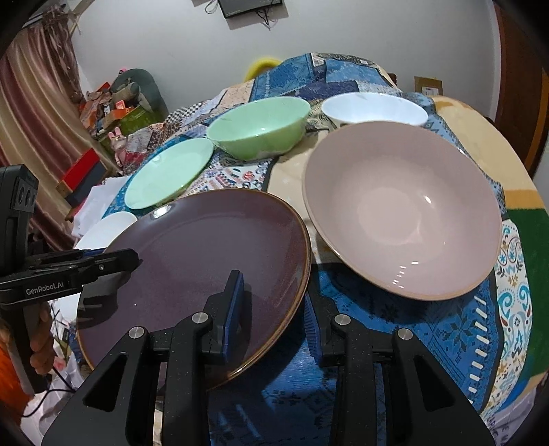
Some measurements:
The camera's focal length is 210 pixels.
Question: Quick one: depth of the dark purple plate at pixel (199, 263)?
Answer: The camera is 15.2 centimeters from the dark purple plate at pixel (199, 263).

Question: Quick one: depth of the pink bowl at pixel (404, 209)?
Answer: The camera is 15.9 centimeters from the pink bowl at pixel (404, 209).

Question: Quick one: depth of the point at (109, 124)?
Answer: The camera is 110.8 centimeters from the point at (109, 124).

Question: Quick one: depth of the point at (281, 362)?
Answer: The camera is 10.4 centimeters from the point at (281, 362).

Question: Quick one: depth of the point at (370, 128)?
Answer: The camera is 16.0 centimeters from the point at (370, 128).

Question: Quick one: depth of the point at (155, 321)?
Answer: The camera is 12.5 centimeters from the point at (155, 321).

